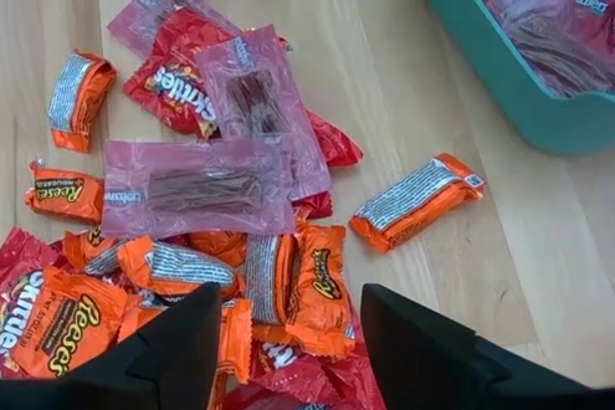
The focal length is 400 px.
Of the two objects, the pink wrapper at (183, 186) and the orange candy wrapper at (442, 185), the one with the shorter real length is the orange candy wrapper.
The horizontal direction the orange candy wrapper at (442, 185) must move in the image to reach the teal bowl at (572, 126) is right.
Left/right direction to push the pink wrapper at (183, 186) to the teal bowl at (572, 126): right.
